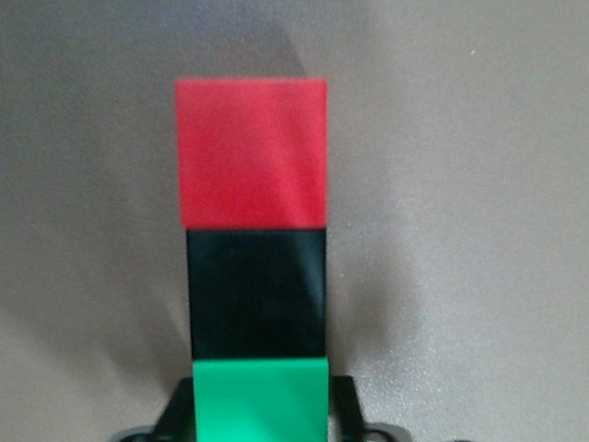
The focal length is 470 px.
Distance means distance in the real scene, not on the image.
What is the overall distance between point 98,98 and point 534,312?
157mm

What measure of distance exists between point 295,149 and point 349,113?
0.130ft

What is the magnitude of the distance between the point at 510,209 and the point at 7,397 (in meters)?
0.18

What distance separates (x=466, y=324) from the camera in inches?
6.15

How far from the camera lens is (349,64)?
0.478 feet

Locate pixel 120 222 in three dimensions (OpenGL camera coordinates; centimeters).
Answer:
(-5.6, -0.1, -15.1)

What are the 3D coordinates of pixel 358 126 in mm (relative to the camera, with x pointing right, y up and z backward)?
(20, 29, -148)

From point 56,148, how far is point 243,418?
0.327ft

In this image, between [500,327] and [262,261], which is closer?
[262,261]

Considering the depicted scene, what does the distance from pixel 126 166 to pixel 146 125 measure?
14 mm

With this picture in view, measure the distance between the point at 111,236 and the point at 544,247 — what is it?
0.464 feet

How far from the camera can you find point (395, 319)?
0.16m

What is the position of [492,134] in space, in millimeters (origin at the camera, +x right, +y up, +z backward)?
(63, 28, -149)

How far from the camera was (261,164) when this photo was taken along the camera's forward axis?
0.378 feet

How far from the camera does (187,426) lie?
0.13 m

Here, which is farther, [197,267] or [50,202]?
[50,202]

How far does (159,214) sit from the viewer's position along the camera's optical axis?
0.15 metres

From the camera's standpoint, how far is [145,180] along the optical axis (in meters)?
0.15

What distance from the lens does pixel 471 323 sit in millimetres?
156

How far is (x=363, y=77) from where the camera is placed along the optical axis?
146 mm

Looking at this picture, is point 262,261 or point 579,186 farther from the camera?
point 579,186
